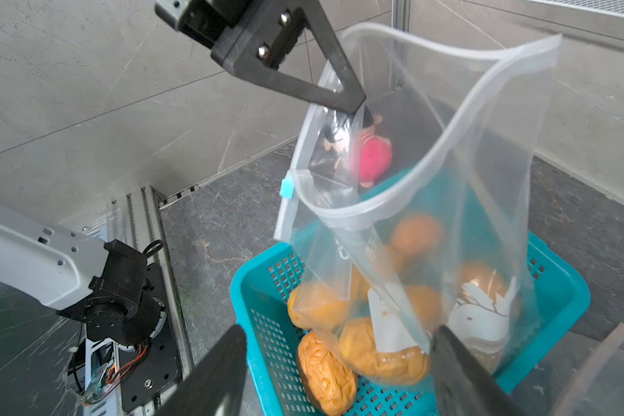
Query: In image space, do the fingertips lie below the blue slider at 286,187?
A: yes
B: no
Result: A
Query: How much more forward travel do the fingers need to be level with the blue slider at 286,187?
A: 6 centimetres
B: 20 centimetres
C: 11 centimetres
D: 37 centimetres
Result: C
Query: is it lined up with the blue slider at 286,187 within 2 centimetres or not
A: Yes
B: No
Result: B
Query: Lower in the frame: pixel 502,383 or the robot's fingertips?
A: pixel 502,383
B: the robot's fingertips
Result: A
